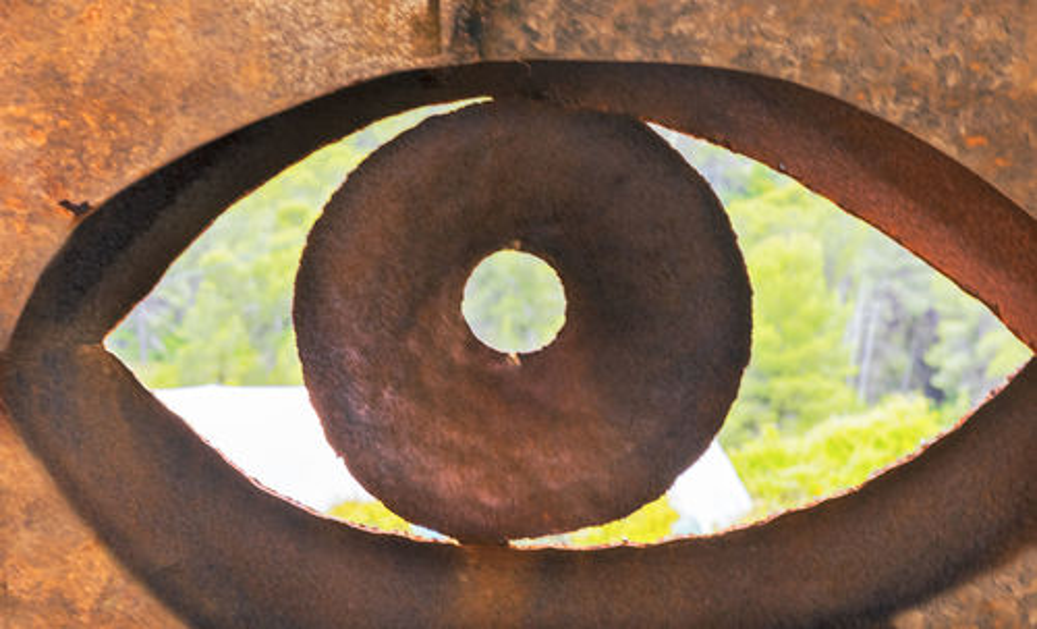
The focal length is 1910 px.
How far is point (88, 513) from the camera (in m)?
0.346
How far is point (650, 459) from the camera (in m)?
0.349
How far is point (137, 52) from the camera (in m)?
0.333
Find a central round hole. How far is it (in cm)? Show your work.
Pixel: (515, 302)
Edge pixels: (471, 272), (556, 335)
Apparent span = √((556 - 471)² + (335 - 272)²) = 106 px
True span ≈ 4.7 cm
Depth = focal length · true span / apparent span = 1910 · 4.7 / 106 = 84.7 cm
